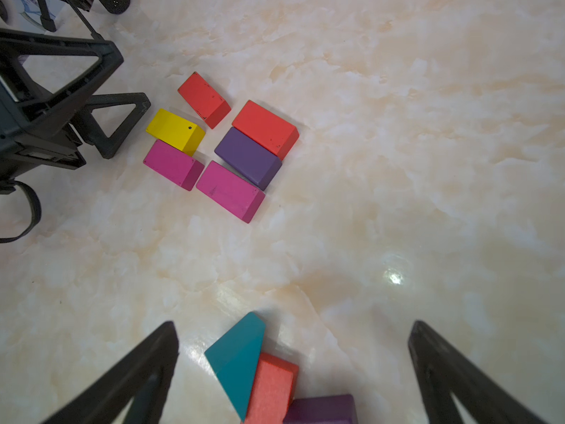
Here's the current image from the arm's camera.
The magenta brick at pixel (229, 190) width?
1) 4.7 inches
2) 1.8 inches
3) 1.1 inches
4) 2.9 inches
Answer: 3
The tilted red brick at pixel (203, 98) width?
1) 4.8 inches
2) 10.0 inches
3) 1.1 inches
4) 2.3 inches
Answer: 3
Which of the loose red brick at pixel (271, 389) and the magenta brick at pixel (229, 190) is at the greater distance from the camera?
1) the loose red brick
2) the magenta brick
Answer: 2
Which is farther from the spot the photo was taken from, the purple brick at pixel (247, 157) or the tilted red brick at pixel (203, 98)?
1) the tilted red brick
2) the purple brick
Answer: 1
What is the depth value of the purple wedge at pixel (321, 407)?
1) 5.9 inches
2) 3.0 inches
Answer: 1
